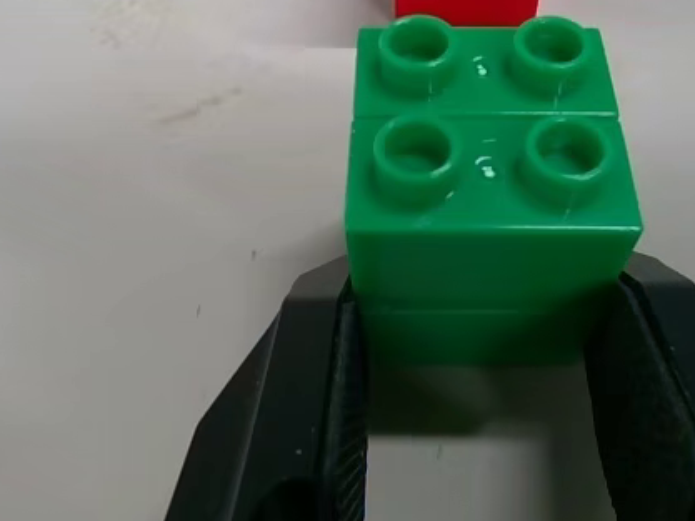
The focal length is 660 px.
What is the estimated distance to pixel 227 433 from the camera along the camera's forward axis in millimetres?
68

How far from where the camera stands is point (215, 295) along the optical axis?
0.339 feet

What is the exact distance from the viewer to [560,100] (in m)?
0.083

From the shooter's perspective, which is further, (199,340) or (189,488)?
(199,340)

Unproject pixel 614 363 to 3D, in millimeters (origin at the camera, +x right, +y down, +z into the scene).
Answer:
(34, 13, 81)

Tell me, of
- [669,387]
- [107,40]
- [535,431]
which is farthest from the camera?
[107,40]

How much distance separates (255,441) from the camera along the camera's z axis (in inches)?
2.50

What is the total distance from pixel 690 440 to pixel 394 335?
4.3cm

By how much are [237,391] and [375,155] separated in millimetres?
31

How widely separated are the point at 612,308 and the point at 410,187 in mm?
31

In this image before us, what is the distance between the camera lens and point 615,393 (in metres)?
0.080

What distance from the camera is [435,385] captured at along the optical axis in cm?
9.0

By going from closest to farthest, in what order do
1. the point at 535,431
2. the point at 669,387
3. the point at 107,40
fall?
the point at 669,387, the point at 535,431, the point at 107,40

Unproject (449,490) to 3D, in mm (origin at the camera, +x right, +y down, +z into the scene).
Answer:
(13, 29, 84)

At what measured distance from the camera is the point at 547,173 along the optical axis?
72 millimetres

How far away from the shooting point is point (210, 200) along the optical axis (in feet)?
0.387

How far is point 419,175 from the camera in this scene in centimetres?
7.4

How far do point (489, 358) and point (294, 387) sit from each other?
0.105ft

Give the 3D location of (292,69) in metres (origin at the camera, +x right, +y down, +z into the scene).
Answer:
(-0.012, -0.041, 0.141)

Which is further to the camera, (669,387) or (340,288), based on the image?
(340,288)

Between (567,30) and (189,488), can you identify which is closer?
(189,488)

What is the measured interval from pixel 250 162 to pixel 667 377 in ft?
0.273
